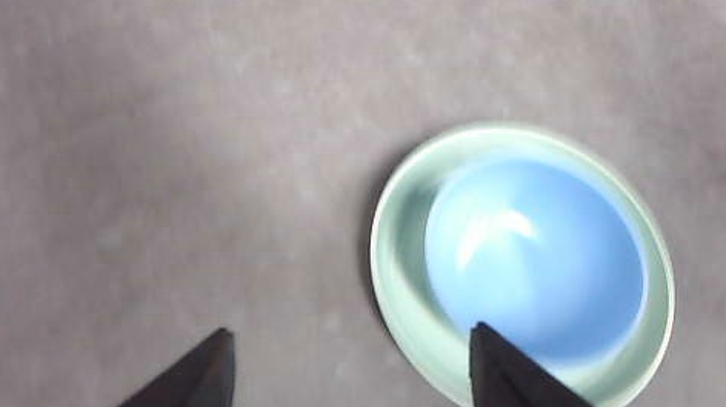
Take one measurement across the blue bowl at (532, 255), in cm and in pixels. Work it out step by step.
Actual size ≈ 13.6 cm
Edge pixels: (430, 214), (643, 301)
Size in pixels = √((643 − 430)² + (301 − 214)²) = 230 px
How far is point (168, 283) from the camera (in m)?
0.428
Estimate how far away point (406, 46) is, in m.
0.540
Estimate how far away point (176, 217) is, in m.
0.447
